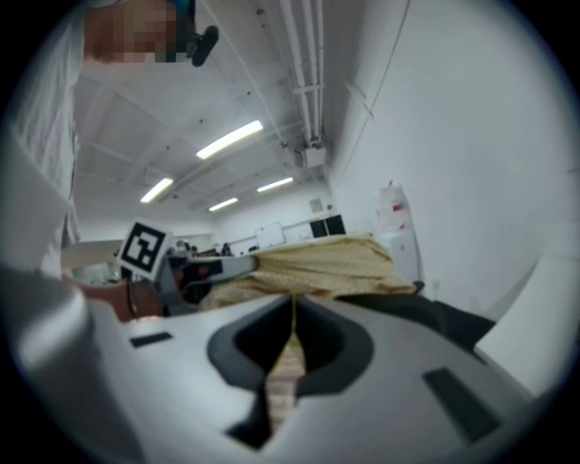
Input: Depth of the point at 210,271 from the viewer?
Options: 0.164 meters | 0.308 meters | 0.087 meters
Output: 0.164 meters
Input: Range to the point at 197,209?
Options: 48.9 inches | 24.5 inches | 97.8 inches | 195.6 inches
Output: 195.6 inches
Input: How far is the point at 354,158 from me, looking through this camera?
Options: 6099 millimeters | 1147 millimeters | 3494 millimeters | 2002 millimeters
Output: 2002 millimeters
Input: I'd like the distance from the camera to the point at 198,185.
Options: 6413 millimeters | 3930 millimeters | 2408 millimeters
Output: 3930 millimeters
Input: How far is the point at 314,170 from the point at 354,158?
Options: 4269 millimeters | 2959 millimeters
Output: 2959 millimeters
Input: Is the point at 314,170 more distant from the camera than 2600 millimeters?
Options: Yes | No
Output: Yes
